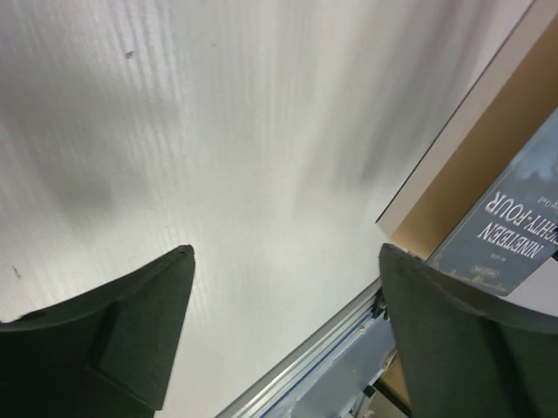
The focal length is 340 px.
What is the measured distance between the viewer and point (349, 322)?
0.520 m

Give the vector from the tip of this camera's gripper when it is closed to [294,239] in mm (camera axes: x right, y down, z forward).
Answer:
(8, 6, 134)

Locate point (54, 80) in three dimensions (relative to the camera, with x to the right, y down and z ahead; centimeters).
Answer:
(-7.9, -4.5, 11.6)

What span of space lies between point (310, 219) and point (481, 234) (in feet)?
0.412

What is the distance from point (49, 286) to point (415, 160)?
1.179 ft

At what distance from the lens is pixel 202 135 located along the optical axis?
0.556 feet

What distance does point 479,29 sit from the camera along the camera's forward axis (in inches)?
13.17

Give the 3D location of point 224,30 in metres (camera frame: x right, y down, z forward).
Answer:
(-0.026, -0.079, 0.150)

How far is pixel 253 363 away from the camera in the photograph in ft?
1.146

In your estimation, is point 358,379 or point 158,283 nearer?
point 158,283

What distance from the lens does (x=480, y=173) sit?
0.211m

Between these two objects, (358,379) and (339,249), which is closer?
(339,249)

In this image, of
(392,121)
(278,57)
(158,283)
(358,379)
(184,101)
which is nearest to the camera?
(158,283)

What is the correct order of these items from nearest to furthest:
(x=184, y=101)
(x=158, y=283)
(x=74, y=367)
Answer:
(x=74, y=367) < (x=158, y=283) < (x=184, y=101)

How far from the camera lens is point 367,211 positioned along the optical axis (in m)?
0.362

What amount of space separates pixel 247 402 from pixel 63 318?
0.378m

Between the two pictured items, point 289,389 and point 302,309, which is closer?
point 302,309

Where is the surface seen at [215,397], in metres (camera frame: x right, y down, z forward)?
(-0.066, 0.182, 0.327)

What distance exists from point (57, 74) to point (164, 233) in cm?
9.1

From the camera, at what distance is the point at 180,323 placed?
0.404 feet

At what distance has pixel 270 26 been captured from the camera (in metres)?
0.166

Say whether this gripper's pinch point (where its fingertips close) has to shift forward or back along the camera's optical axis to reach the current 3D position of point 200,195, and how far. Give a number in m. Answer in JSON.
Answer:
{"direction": "forward", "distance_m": 0.039}

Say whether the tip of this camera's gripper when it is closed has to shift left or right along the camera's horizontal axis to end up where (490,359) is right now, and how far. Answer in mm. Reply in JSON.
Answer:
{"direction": "right", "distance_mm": 37}

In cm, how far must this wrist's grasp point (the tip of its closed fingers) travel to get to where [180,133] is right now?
7.5

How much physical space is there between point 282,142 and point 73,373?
0.172 m

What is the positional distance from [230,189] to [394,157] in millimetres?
204

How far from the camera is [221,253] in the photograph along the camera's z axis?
225 mm
